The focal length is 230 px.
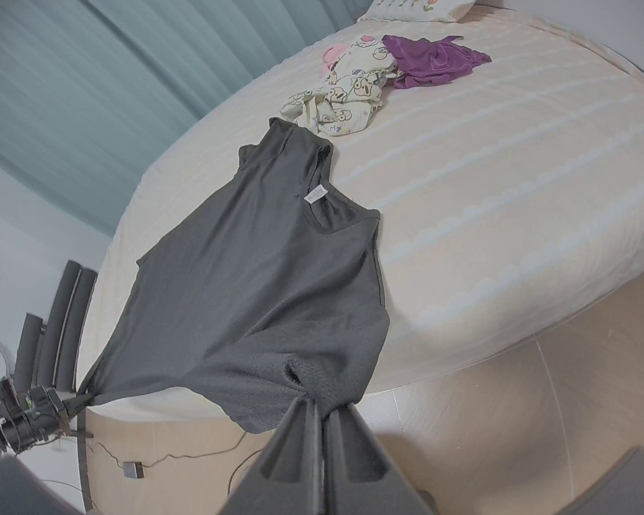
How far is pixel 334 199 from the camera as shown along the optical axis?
30.4cm

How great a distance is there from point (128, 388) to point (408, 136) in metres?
0.684

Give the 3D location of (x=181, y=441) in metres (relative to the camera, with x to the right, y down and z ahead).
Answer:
(-0.612, 0.787, 0.689)

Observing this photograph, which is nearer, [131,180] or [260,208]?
[260,208]

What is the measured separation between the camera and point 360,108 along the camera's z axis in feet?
1.192

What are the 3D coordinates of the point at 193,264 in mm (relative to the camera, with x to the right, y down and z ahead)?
(-239, 10, 388)

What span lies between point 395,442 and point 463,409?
0.621 feet

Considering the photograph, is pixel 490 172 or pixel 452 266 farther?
pixel 490 172

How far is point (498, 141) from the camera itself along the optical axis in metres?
0.246

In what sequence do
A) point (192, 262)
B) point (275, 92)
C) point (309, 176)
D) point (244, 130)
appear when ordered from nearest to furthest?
point (309, 176) < point (192, 262) < point (244, 130) < point (275, 92)

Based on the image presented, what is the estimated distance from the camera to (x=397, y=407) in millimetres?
496

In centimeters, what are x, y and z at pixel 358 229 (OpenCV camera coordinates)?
(4.3, -3.3, 26.4)

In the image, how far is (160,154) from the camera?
1.498m

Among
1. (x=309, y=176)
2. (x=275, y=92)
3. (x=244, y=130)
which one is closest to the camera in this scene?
(x=309, y=176)

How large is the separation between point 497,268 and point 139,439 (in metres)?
1.644

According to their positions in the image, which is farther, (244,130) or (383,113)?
(244,130)

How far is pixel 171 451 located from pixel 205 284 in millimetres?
1021

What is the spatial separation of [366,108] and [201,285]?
16.44 inches

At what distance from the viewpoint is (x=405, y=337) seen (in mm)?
206

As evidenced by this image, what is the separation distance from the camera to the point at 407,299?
21.4cm

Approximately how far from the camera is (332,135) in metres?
0.394

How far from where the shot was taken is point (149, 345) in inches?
13.51

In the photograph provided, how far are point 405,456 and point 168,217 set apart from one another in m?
0.931
